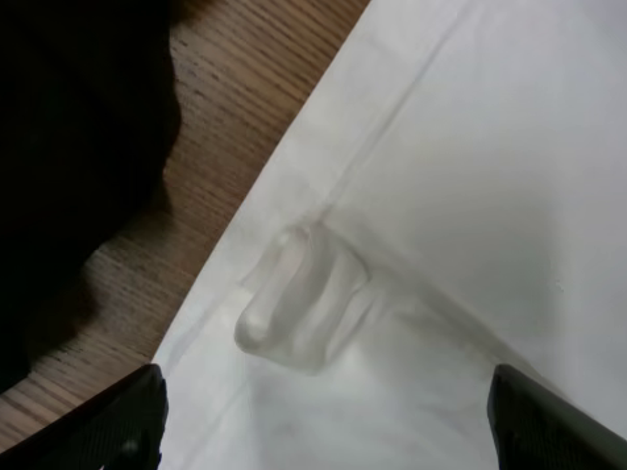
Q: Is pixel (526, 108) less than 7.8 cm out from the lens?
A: no
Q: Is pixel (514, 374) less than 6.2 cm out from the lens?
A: no
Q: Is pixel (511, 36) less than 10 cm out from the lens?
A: no
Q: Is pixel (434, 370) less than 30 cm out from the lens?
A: yes
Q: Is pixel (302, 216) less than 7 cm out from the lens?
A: no
